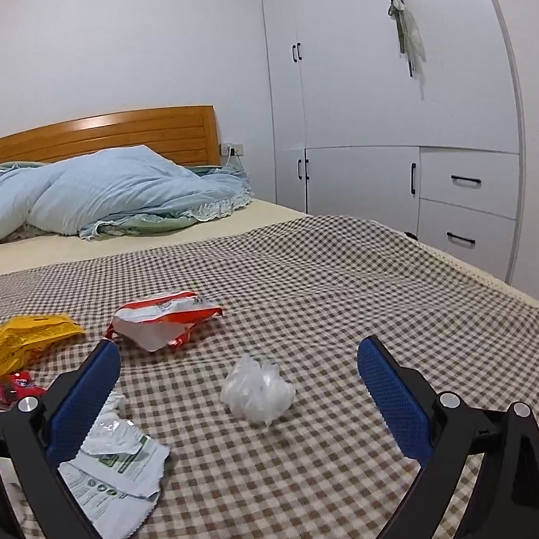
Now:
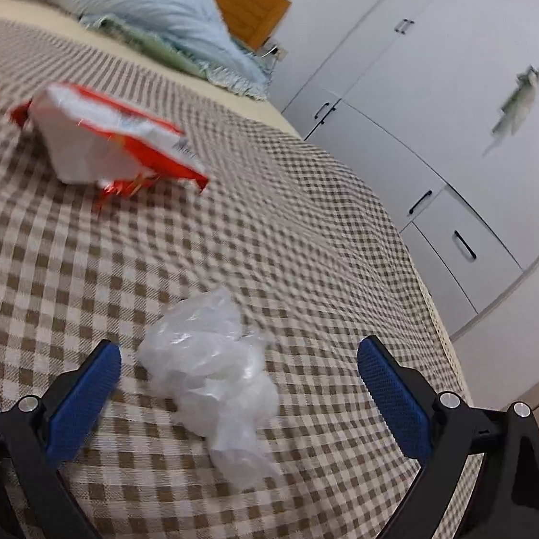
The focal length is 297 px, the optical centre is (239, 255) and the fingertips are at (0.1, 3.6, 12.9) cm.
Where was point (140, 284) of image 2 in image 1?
[211, 375]
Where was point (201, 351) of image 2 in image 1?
[244, 383]
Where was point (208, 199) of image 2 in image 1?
[233, 315]
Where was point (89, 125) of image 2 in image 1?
[147, 320]
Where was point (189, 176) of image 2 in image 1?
[212, 312]
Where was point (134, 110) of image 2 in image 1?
[163, 298]
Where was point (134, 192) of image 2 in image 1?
[189, 338]
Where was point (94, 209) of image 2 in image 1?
[174, 357]
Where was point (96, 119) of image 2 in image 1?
[148, 316]
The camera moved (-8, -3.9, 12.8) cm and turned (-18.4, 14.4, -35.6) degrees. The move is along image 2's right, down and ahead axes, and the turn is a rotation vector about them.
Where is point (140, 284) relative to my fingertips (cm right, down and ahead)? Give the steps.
Match in image 1: (211, 375)
Lens distortion: too large to triangulate
Estimated depth: about 14.7 cm
Right of the camera: about -5.2 cm
Down from the camera: about 1.5 cm
From the fingertips = (right, down, depth) - fingertips = (-5.2, 1.5, 14.7) - (0.1, 3.6, 12.9) = (-5.3, -2.1, 1.8) cm
Would closing now pinch that exact spot? no
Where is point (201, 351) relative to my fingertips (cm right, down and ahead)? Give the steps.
Match in image 1: (244, 383)
Lens distortion: small
Without the rotation = (244, 383) rotated by (18.4, -14.4, 35.6) degrees = (128, 247)
Disparity in y = 247 - 351 = -104 px
Pixels from centre = 247 - 255 = -8 px
Depth = (focal length * move down - pixels from centre * move ahead) / disparity = (297 * (-3.9) - (-8) * 12.8) / (-104) = (-1158.3 - (-102.4)) / (-104) = -1055.9 / (-104) = 10.2 cm
Right of the camera = (x - centre x) * depth / focal length = (201 - 239) * 10.2 / 297 = -1.3 cm
Down from the camera = (y - centre y) * depth / focal length = (351 - 255) * 10.2 / 297 = 3.3 cm
From the fingertips = (right, down, depth) - fingertips = (-1.3, 3.3, 10.2) - (0.1, 3.6, 12.9) = (-1.4, -0.3, -2.7) cm
Would closing now pinch that exact spot? maybe
